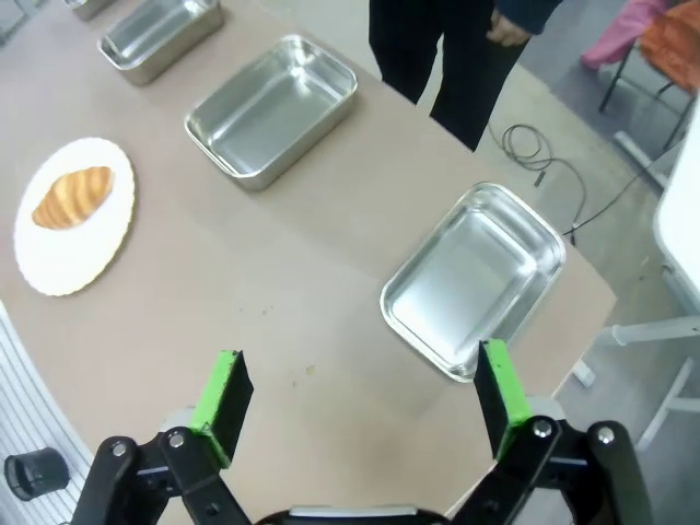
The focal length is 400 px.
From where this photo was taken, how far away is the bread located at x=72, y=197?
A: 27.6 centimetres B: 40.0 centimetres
B
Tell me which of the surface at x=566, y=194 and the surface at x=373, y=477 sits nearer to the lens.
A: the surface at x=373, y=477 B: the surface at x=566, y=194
A
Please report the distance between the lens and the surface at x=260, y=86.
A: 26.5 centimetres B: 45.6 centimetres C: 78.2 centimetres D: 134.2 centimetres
B
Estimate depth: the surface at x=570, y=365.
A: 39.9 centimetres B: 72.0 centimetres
A
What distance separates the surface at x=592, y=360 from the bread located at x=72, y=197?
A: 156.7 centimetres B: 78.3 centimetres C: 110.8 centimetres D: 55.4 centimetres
A
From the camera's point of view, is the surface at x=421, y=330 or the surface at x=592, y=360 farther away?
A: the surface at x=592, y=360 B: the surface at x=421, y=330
A
